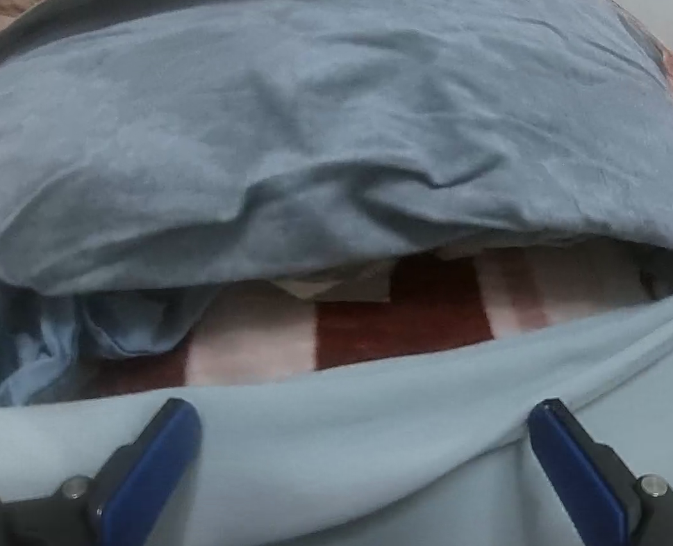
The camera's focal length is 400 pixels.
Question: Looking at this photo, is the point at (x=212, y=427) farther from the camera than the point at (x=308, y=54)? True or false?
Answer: false

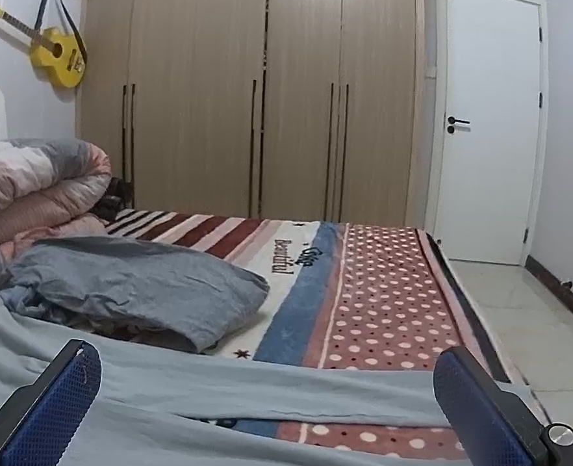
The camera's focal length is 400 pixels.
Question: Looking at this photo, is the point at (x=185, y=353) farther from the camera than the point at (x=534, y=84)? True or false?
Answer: false

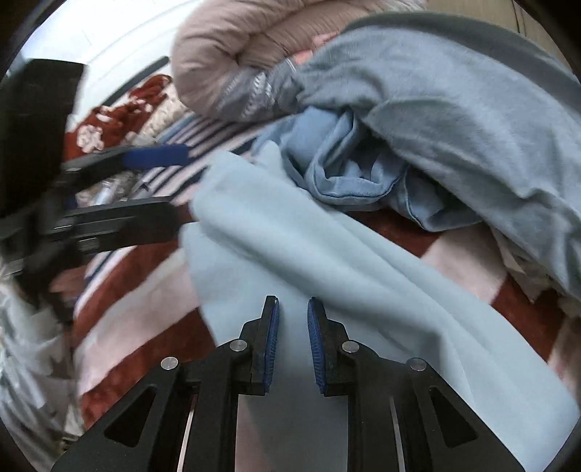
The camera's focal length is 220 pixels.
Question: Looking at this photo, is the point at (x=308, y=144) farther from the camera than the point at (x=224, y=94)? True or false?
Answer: false

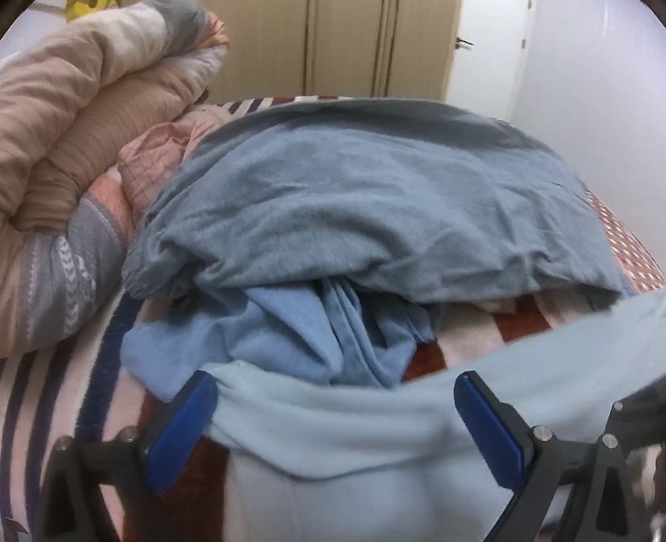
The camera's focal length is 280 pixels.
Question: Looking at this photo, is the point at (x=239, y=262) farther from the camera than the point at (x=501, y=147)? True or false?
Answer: false

